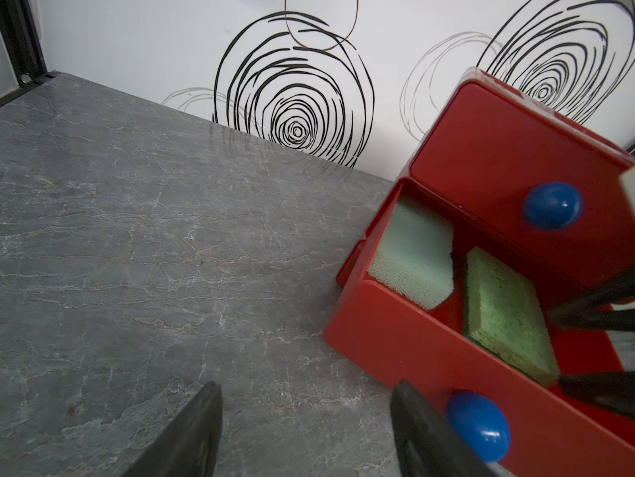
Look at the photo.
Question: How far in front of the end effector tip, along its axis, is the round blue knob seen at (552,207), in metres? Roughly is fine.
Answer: 0.10 metres

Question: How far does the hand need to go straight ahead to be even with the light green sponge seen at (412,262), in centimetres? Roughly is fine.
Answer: 13 centimetres

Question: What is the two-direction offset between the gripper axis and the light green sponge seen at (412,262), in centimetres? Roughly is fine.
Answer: right by 9 centimetres, then down by 3 centimetres

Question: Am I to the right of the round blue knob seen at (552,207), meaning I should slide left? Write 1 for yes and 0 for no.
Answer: 0

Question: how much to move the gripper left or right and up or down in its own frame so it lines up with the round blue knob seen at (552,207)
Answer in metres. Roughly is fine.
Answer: right by 0.16 metres, then up by 0.03 metres

